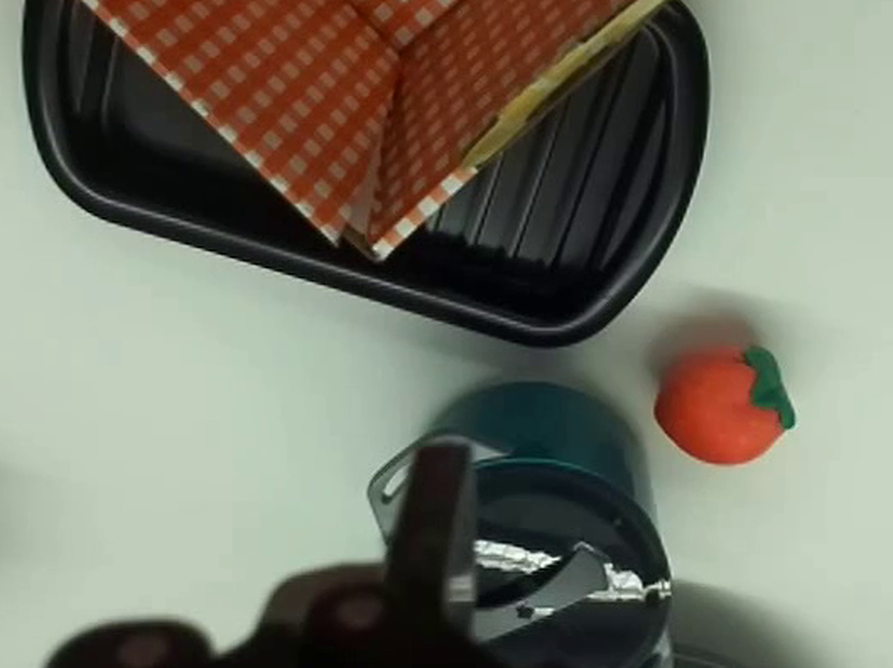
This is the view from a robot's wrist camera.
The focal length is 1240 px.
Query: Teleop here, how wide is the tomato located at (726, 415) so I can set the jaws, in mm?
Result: about 52 millimetres
